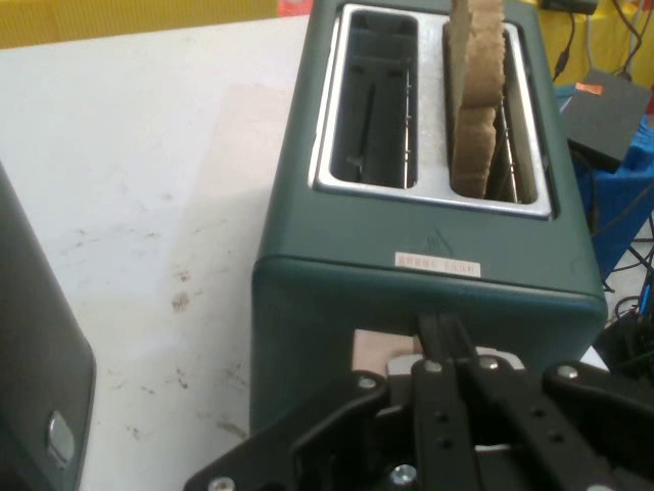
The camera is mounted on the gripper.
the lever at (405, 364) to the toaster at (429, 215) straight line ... 9.4cm
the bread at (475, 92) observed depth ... 23.9cm
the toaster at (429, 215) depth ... 23.6cm
